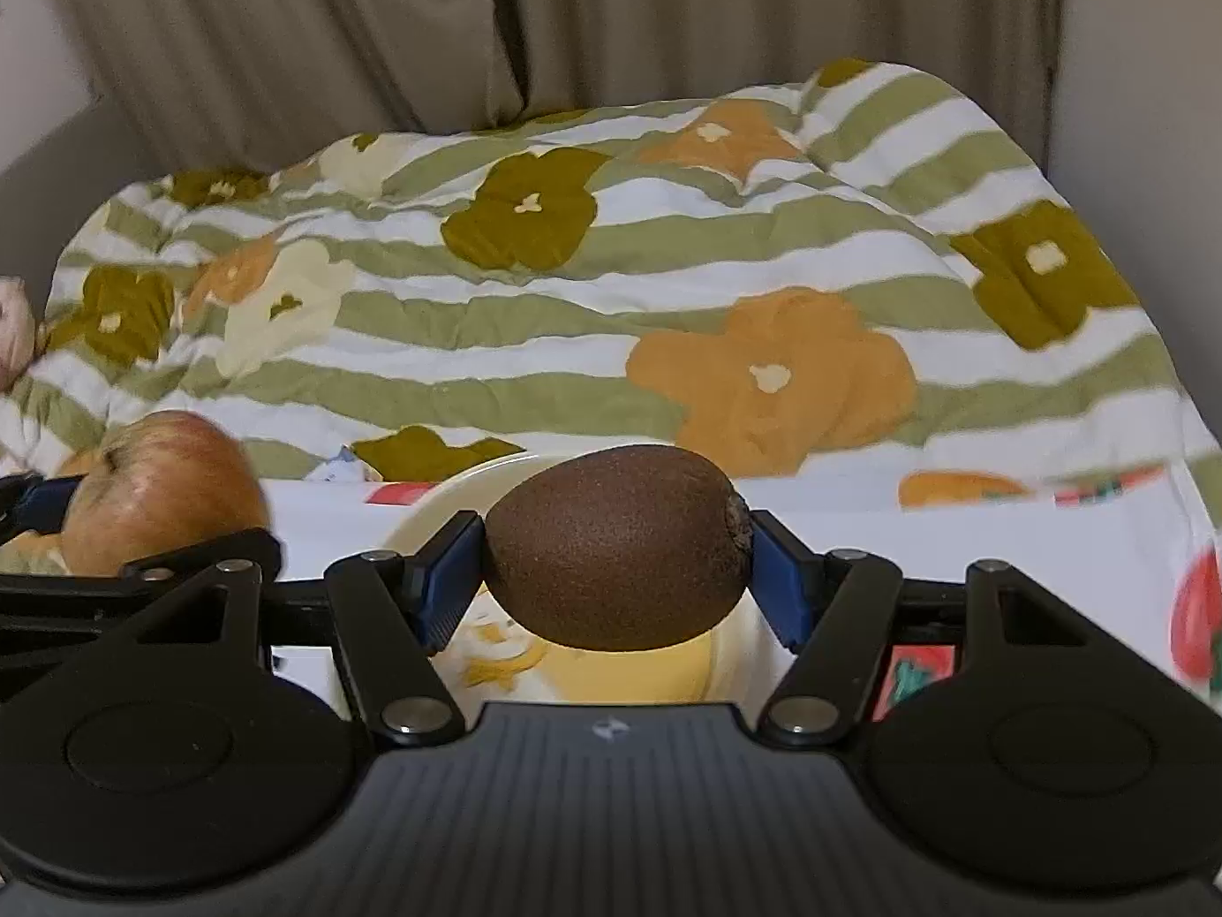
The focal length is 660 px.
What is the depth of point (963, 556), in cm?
28.4
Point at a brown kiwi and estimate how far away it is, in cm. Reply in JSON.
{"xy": [624, 548], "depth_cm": 11.9}
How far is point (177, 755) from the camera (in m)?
0.043
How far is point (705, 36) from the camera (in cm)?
111.2
